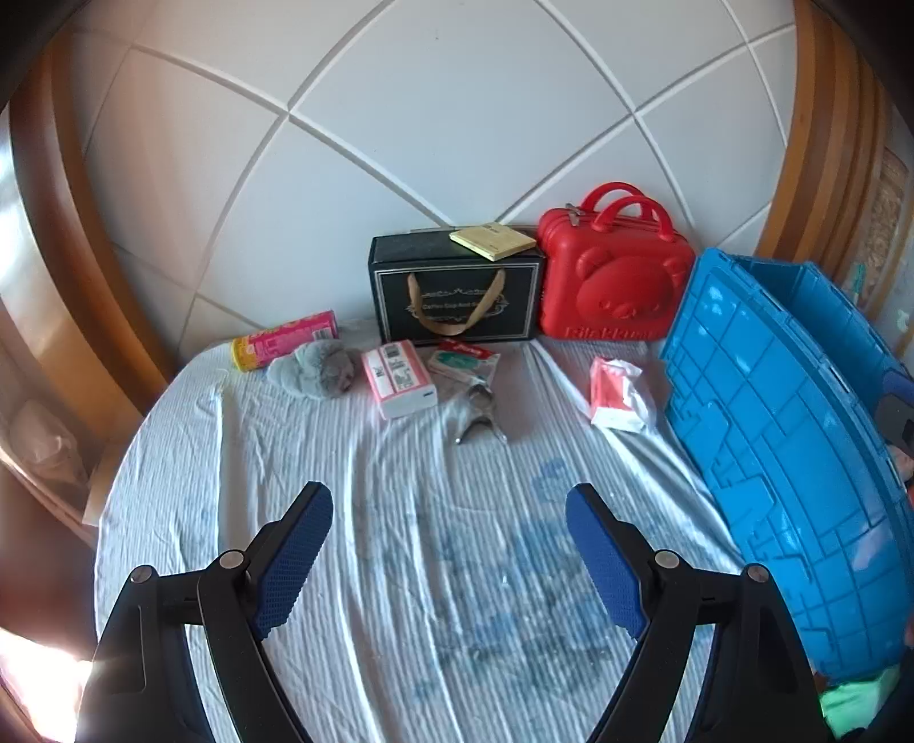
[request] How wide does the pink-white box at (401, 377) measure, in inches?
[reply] 4
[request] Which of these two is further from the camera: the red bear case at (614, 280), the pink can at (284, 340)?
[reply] pink can
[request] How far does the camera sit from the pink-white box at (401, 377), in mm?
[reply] 527
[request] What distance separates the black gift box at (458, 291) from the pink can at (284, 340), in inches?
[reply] 13
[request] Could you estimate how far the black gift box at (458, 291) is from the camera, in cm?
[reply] 56
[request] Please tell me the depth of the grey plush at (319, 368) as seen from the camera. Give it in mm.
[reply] 529
